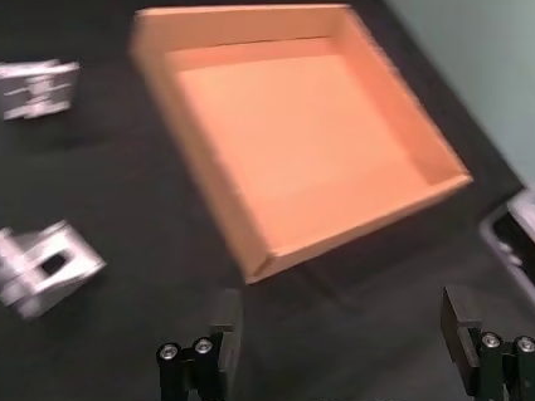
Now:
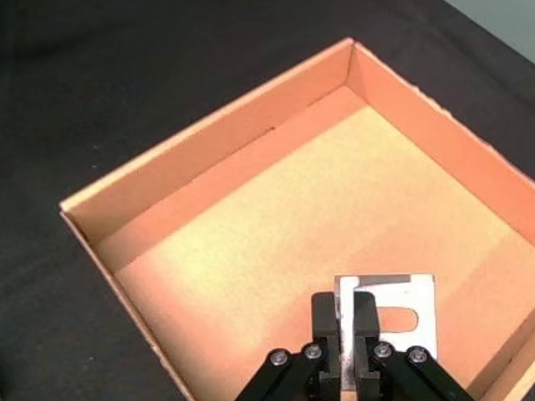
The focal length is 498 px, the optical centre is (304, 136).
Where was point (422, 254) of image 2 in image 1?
[350, 145]
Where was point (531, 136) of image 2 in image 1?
[432, 115]
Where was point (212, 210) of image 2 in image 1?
[226, 68]
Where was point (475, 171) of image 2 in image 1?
[396, 112]
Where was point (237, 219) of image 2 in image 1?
[241, 80]
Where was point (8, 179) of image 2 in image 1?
out of view
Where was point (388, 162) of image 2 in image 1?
[342, 91]
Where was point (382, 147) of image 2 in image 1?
[340, 81]
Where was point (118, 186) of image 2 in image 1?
[184, 19]
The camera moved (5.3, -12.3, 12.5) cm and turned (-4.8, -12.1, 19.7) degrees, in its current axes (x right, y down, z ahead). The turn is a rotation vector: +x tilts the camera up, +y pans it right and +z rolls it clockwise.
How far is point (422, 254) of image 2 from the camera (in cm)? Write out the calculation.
Same point in image 1: (350, 145)
Lens distortion: small
Corrected for the turn = (350, 145) rotated by (4.8, 12.1, -19.7) degrees = (451, 68)
Shift in y = 68 − 254 = -186 px
Pixels from centre = 68 − 136 = -68 px
Depth = (focal length × move down − pixels from centre × move ahead) / shift = (498 × (-12.3) − (-68) × 12.5) / (-186) = (-6125.4 − (-850)) / (-186) = -5275.4 / (-186) = 28.4 cm
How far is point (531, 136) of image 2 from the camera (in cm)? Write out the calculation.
Same point in image 1: (432, 115)
Lens distortion: small
Corrected for the turn = (432, 115) rotated by (4.8, 12.1, -19.7) degrees = (528, 5)
Shift in y = 5 − 136 = -131 px
Pixels from centre = 5 − 136 = -131 px
Depth = (focal length × move down − pixels from centre × move ahead) / shift = (498 × (-12.3) − (-131) × 12.5) / (-131) = (-6125.4 − (-1637.5)) / (-131) = -4487.9 / (-131) = 34.3 cm
